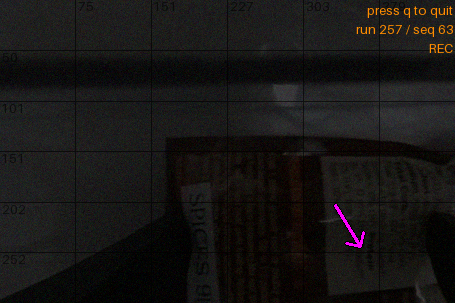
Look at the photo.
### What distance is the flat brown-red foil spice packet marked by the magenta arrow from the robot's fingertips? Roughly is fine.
16 millimetres

